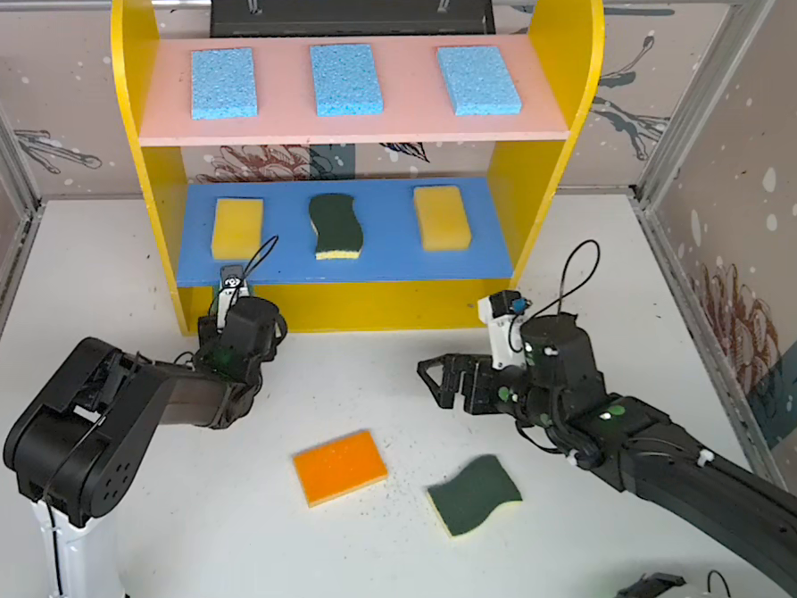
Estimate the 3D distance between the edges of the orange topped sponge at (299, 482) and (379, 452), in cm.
11.7
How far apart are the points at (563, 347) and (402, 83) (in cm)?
36.1
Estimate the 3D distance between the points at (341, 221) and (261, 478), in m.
0.384
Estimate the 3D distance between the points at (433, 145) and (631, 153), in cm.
37.2
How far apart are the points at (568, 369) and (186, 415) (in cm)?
38.5
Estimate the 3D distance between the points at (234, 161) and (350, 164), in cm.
22.0
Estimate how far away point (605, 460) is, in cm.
60.8
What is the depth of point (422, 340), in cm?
103.3
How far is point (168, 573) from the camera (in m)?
0.821
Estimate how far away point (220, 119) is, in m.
0.748
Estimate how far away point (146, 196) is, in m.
0.799
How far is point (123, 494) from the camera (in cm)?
54.6
